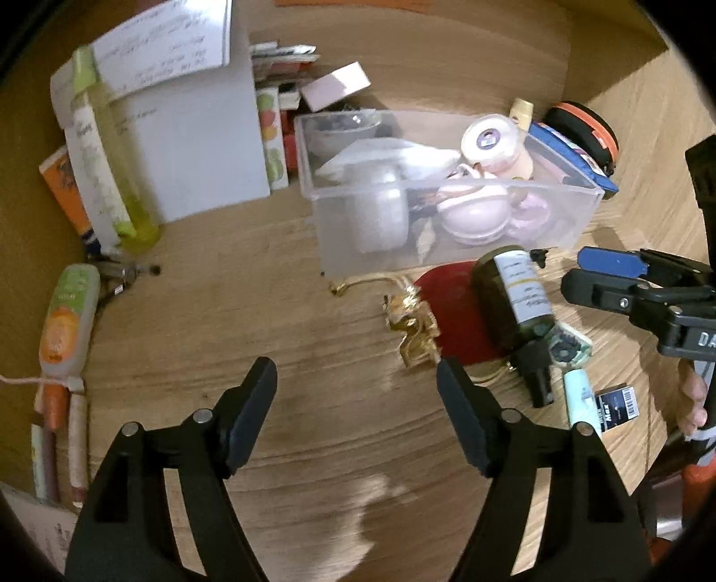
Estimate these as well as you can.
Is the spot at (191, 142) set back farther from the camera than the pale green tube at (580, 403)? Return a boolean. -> true
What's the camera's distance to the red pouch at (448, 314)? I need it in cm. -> 15.1cm
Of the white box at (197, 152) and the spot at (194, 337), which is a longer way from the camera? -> the white box at (197, 152)
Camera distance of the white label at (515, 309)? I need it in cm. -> 12.7cm
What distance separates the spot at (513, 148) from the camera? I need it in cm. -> 20.6cm
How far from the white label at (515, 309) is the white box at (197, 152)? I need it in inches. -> 10.9in
